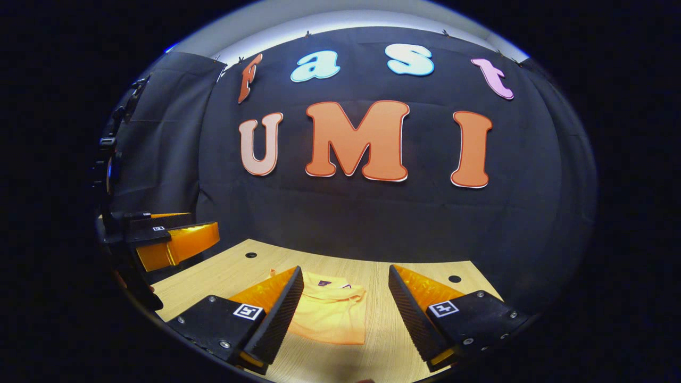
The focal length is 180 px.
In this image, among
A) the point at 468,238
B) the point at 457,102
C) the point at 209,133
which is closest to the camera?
the point at 457,102

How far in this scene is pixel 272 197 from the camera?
728mm

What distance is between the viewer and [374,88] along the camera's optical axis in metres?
0.52

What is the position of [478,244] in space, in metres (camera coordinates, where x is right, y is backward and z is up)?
(0.589, -0.536, -0.241)

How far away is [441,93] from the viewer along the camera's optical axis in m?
0.45

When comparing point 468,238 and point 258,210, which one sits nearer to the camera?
point 468,238

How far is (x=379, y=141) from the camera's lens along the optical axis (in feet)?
1.80

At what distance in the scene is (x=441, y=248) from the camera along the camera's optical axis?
59.1cm

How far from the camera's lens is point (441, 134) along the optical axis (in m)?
0.48

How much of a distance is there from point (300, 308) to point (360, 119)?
2.328ft

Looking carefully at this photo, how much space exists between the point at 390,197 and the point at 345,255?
0.35 metres

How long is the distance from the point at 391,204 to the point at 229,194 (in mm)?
796

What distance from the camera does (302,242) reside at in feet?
2.46

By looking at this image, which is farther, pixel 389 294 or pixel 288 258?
pixel 288 258

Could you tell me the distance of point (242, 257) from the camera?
62.1 centimetres

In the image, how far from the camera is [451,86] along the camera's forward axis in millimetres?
430

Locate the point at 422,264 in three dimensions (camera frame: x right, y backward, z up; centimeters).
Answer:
(34.2, -61.8, -32.9)

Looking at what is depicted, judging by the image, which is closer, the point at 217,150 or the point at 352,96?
the point at 352,96

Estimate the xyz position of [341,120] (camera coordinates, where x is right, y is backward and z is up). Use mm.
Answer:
(1, -564, 309)

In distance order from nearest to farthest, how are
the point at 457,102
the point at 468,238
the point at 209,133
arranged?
the point at 457,102 → the point at 468,238 → the point at 209,133

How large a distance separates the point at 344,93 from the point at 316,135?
0.724 ft

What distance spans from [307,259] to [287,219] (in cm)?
21.8

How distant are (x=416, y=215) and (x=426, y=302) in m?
0.55
